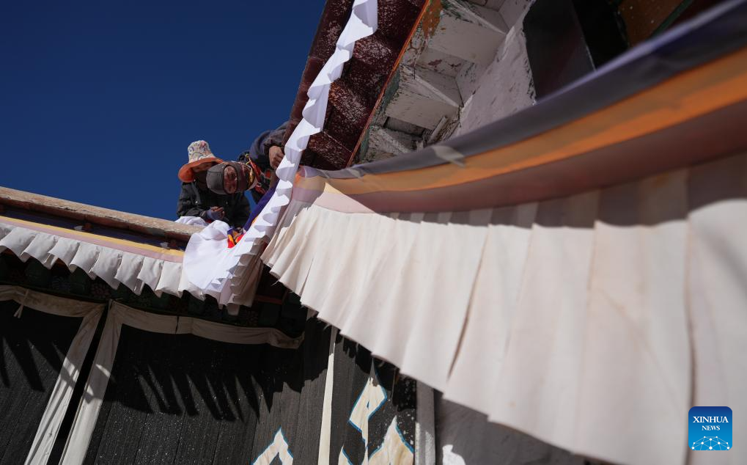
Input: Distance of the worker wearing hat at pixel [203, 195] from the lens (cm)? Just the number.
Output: 391.6
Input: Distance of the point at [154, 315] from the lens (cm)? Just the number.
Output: 311.3
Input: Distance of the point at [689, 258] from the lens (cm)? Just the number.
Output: 101.5
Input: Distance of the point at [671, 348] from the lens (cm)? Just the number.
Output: 99.6
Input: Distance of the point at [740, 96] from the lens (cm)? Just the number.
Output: 96.9
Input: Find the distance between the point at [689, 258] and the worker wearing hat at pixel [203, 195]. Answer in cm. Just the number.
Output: 353.1
